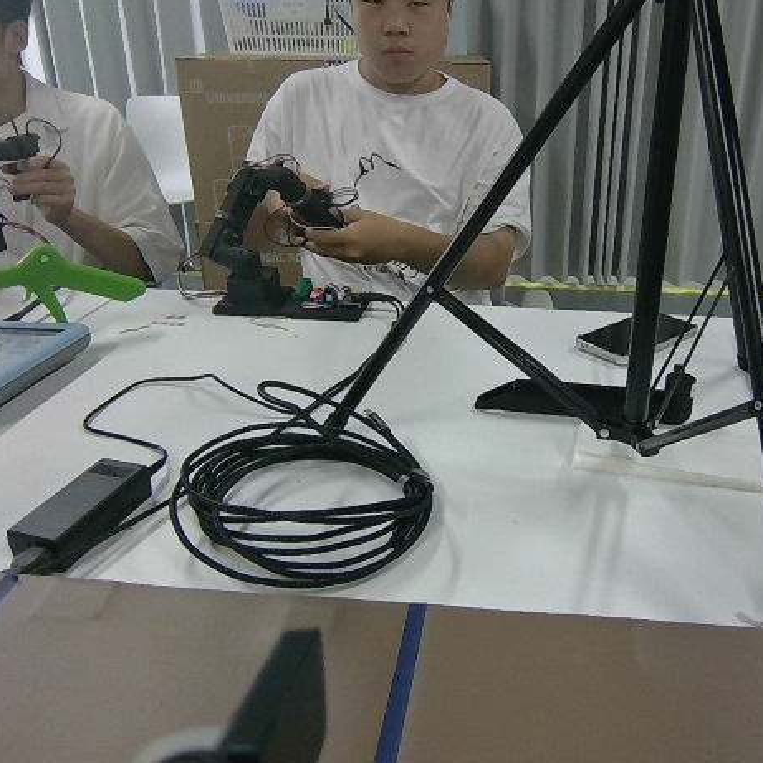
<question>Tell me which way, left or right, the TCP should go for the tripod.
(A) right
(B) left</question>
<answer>A</answer>
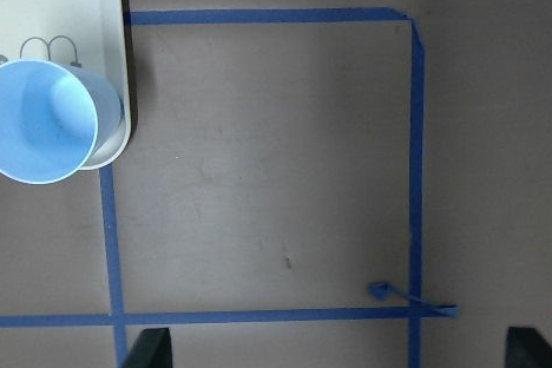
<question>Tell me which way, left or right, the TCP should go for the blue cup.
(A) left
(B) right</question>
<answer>A</answer>
